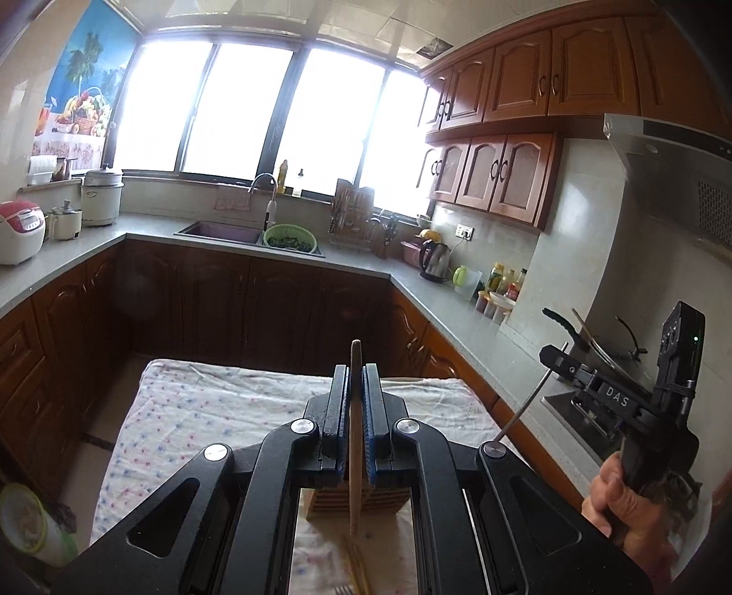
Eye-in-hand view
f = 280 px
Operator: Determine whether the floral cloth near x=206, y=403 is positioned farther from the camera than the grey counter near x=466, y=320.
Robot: No
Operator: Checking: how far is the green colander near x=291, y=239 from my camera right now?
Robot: 1589 mm
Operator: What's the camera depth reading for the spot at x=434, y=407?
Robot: 609 mm
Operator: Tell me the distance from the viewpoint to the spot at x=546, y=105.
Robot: 672 mm
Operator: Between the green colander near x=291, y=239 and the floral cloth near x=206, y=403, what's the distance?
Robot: 1272 mm
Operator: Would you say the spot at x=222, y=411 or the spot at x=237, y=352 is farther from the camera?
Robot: The spot at x=237, y=352
